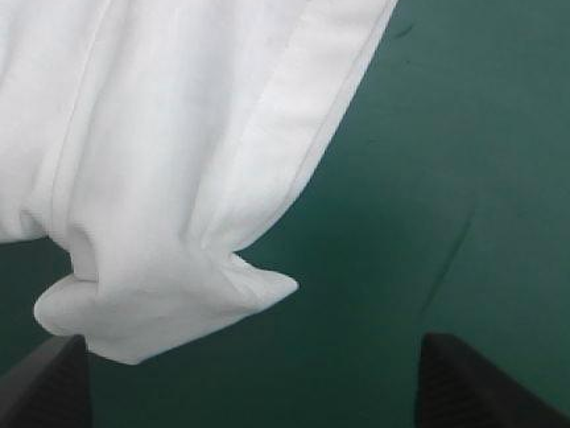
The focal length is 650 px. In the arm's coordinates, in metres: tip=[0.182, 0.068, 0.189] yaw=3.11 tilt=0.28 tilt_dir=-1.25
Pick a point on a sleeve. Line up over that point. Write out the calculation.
Sleeve: at (240, 29)
Where the gripper would land: (274, 274)
Gap right in the picture ≈ -0.014 m
Gap up in the picture ≈ 0.084 m
Picture right, in the arm's axes = (cos(yaw), sin(yaw)) = (cos(3.11), sin(3.11)) = (-1.000, 0.032)
Picture up, in the arm's axes = (-sin(yaw), cos(yaw)) = (-0.032, -1.000)
Move = gap right · picture right + gap up · picture up = -0.014 · (-1.000, 0.032) + 0.084 · (-0.032, -1.000) = (0.011, -0.084) m
Goal = tip + move = (0.182, 0.068) + (0.011, -0.084) = (0.193, -0.016) m
Length of the move = √(0.011² + (-0.084)²) = 0.085 m
Lined up before the move (within 0.02 m)? 0.085 ≥ 0.02, so no
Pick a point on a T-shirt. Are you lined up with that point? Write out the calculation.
T-shirt: at (127, 91)
Where the gripper would land: (274, 274)
Gap right in the picture ≈ -0.049 m
Gap up in the picture ≈ 0.060 m
Picture right, in the arm's axes = (cos(yaw), sin(yaw)) = (cos(3.11), sin(3.11)) = (-1.000, 0.032)
Picture up, in the arm's axes = (-sin(yaw), cos(yaw)) = (-0.032, -1.000)
Move = gap right · picture right + gap up · picture up = -0.049 · (-1.000, 0.032) + 0.060 · (-0.032, -1.000) = (0.047, -0.062) m
Goal = tip + move = (0.182, 0.068) + (0.047, -0.062) = (0.229, 0.006) m
Length of the move = √(0.047² + (-0.062)²) = 0.078 m
Lined up (within 0.02 m)? 0.078 ≥ 0.02, so no
